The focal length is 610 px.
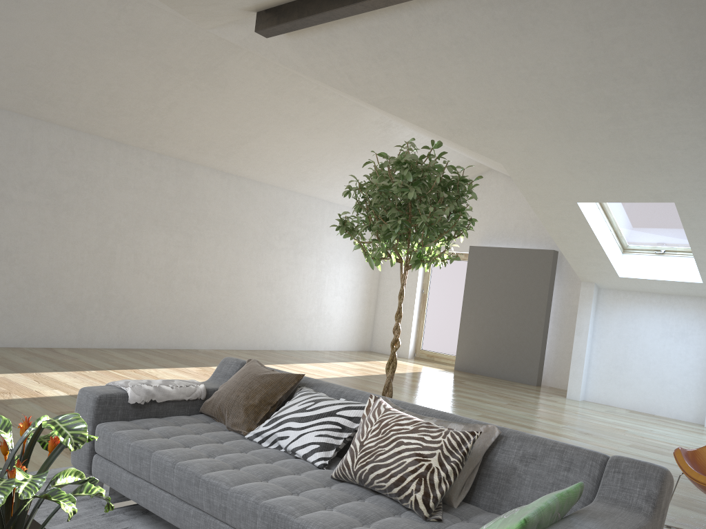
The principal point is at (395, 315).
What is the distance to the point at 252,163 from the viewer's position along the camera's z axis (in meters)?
9.34

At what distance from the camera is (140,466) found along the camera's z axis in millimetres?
2603

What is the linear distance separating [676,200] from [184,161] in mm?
6595

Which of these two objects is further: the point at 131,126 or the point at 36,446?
the point at 131,126

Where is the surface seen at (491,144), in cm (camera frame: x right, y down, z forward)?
(103, -181, 650)

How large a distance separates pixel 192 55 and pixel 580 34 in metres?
4.22

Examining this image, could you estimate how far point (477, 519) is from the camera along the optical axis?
2.19 metres

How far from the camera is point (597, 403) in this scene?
881 cm

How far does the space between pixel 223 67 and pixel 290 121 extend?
1.48 meters

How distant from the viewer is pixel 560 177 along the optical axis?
6616mm

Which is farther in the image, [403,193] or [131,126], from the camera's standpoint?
[131,126]

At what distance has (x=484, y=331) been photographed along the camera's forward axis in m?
10.7

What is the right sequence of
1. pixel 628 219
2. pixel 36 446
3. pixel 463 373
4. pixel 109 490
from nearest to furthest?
pixel 109 490 → pixel 36 446 → pixel 628 219 → pixel 463 373

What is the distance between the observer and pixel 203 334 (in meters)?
9.48

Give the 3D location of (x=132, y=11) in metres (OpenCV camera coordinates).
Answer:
(-2.55, -2.96, 5.95)

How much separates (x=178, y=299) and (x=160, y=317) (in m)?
0.37

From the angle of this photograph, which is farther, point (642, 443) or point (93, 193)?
point (93, 193)

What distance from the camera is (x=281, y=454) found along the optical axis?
8.88 ft

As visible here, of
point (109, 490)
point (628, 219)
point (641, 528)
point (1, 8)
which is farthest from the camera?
point (628, 219)

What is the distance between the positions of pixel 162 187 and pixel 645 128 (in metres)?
6.41

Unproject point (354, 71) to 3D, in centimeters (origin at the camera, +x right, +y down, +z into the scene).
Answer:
(-41, -245, 615)

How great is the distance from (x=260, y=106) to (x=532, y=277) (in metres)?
5.05

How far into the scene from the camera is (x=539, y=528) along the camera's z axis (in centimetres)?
178
